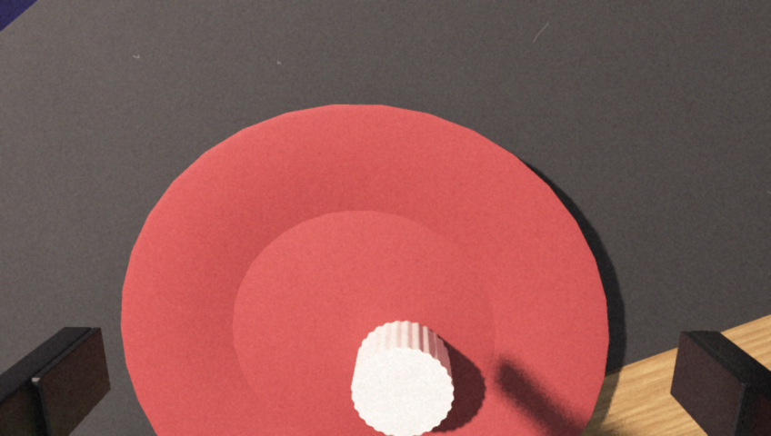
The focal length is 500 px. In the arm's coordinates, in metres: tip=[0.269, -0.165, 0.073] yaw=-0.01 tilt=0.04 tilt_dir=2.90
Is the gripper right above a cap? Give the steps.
Cap: pixel (403, 380)
Spot straight below the gripper: (401, 202)
Error right in the picture: about 0.002 m
Error up in the picture: about -0.077 m
Picture right, in the arm's axes = (cos(yaw), sin(yaw)) = (cos(-0.01), sin(-0.01)) = (1.000, -0.010)
Picture up, in the arm's axes = (-sin(yaw), cos(yaw)) = (0.010, 1.000)
Move = error right * picture right + error up * picture up = 0.002 * (1.000, -0.010) + (-0.077) * (0.010, 1.000) = (0.001, -0.077) m
Target = tip + move = (0.269, -0.165) + (0.001, -0.077) = (0.270, -0.242) m
Length of the move = sqrt(0.001^2 + (-0.077)^2) = 0.077 m
Lined up (within 0.02 m)? 0.077 >= 0.02, so no
